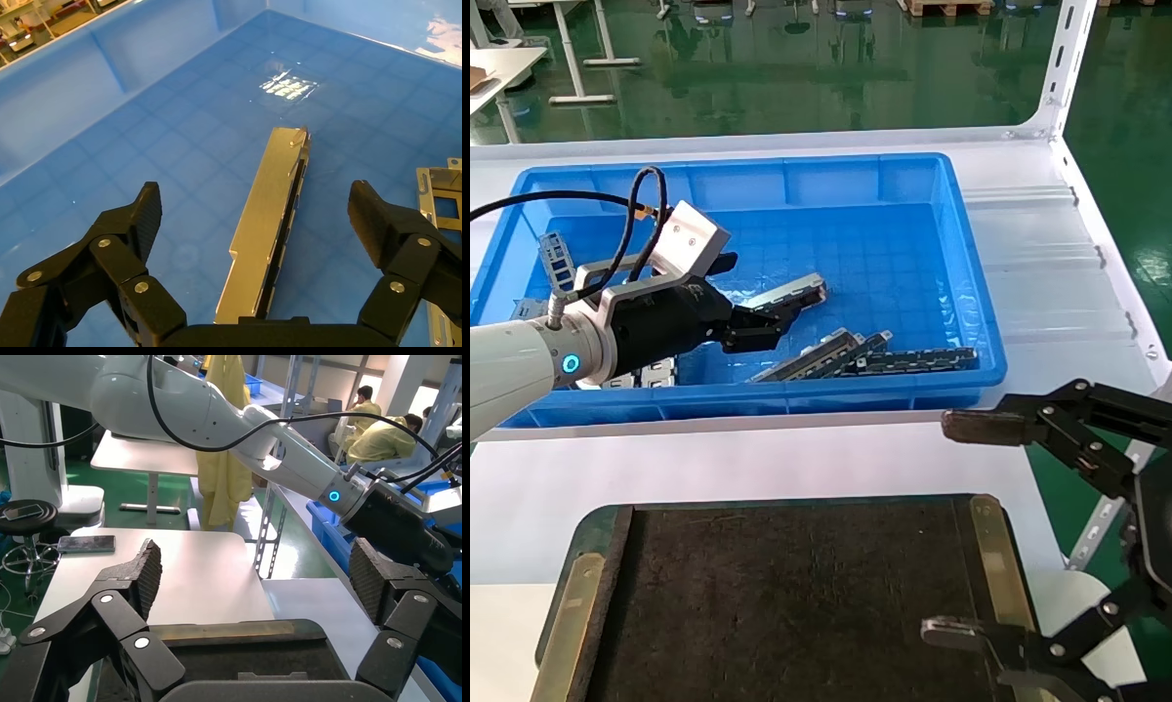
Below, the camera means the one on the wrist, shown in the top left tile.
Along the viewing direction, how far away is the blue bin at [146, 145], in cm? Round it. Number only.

27

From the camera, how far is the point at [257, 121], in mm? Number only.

266

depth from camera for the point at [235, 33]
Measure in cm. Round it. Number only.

35

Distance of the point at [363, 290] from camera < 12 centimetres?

No

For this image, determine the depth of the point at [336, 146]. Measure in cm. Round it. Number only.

24

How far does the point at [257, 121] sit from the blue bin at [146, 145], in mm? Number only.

97

